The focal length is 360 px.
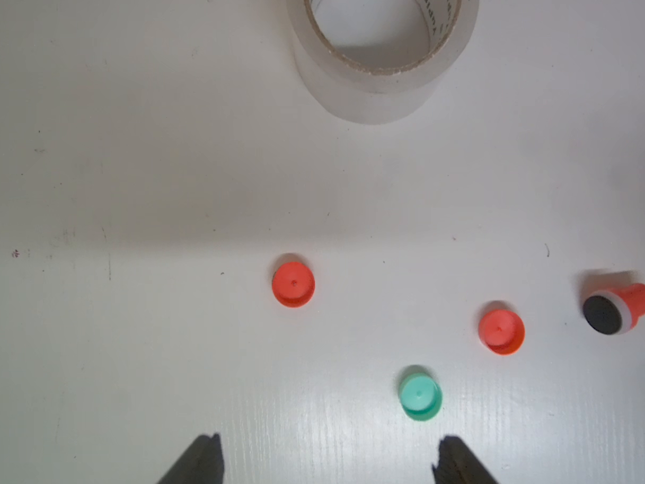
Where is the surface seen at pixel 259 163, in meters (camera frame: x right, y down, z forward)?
(-0.039, -0.046, 0.224)

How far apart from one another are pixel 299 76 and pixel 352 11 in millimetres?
50

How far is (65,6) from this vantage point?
22.5 cm

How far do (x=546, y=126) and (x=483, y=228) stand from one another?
73 millimetres

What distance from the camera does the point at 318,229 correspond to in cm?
22.3

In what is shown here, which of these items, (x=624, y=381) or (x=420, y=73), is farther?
(x=624, y=381)

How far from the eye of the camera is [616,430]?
0.731 ft

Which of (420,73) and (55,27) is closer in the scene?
(420,73)

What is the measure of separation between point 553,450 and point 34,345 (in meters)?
0.34

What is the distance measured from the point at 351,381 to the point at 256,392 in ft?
0.20

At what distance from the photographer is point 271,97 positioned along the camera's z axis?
0.22 meters

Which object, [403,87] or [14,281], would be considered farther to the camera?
[14,281]

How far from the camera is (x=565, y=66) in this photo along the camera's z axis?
0.23m

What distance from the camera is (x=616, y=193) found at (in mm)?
225

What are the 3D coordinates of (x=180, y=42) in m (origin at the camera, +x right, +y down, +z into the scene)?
(-0.087, -0.115, 0.225)

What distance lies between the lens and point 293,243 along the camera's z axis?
0.22 metres

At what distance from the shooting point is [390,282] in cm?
22.3

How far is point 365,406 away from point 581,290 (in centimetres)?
15.5

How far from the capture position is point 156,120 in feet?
0.73

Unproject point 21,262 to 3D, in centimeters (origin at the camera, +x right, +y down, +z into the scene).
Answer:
(-18.5, 1.2, 22.3)

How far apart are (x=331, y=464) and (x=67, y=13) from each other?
309 mm
